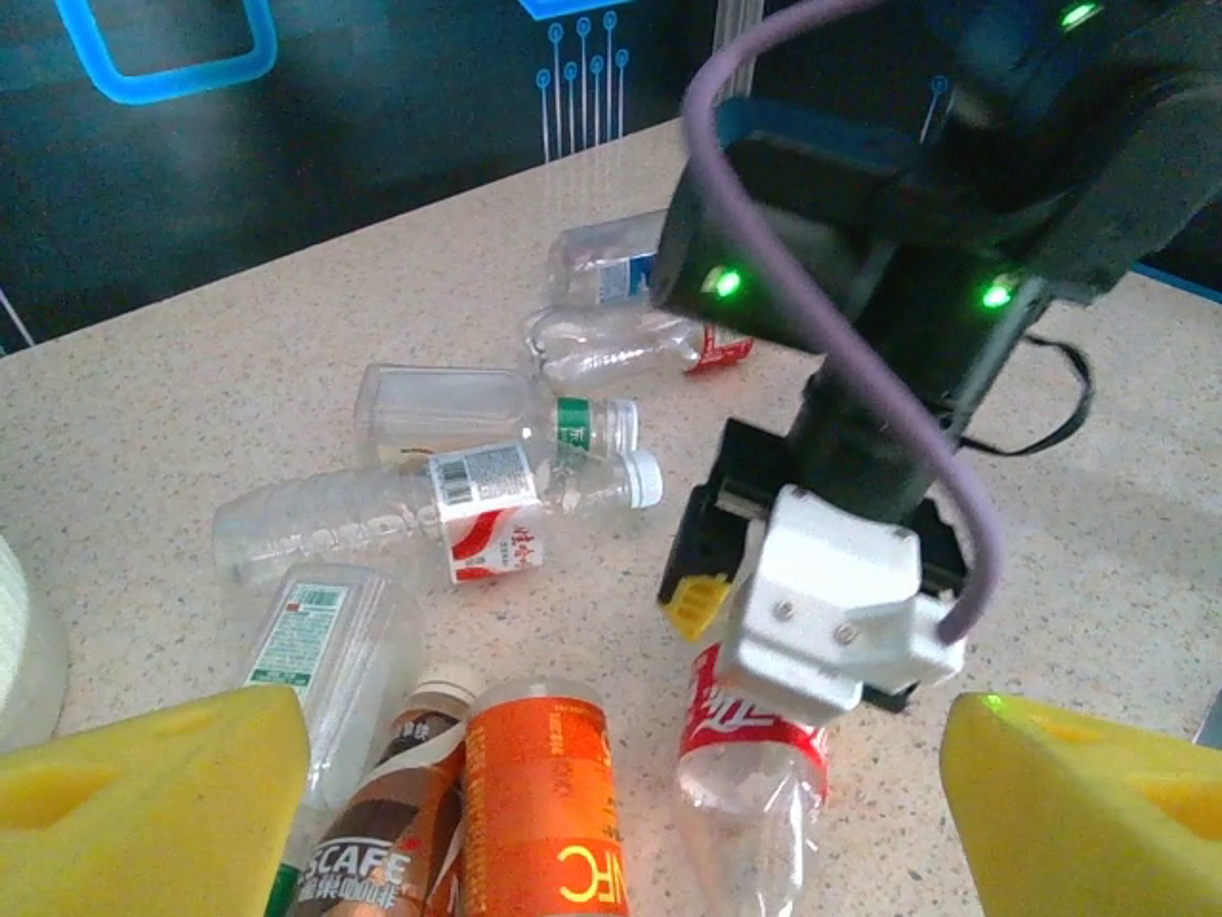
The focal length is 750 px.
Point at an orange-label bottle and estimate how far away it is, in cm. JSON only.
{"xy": [545, 854], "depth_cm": 25.1}
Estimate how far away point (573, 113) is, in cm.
79.2
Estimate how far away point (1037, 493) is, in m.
0.462
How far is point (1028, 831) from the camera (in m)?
0.075
